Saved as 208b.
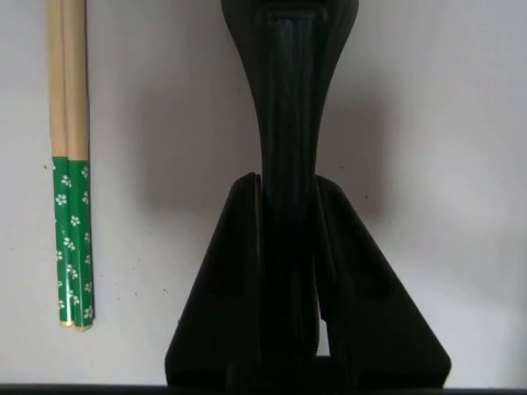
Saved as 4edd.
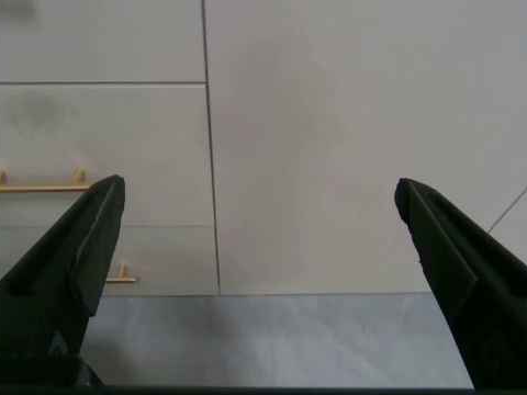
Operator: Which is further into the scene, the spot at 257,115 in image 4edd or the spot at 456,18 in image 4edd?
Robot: spot at 257,115 in image 4edd
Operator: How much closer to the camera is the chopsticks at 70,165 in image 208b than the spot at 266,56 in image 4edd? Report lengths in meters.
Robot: 0.205
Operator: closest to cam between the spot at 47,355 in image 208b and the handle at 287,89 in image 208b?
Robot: handle at 287,89 in image 208b
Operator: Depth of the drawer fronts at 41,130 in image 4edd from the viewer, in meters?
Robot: 0.382
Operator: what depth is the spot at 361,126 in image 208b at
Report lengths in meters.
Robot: 0.145
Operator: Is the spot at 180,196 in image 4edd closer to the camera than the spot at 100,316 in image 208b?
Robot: no
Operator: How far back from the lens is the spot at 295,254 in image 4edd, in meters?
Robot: 0.668
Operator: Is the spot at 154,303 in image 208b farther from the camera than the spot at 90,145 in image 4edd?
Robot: no
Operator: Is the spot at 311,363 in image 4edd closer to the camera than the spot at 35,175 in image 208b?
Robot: no
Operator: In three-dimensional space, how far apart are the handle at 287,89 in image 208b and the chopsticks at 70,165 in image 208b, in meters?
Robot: 0.096
